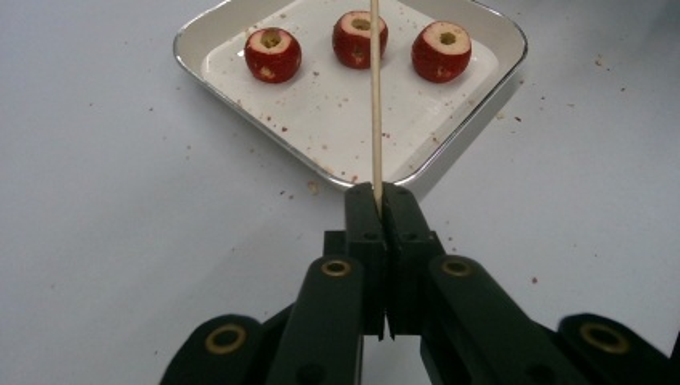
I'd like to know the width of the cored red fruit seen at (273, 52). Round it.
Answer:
3cm or so.
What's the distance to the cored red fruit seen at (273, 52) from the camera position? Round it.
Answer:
Depth: 17cm.
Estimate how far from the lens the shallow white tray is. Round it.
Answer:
18cm, roughly.
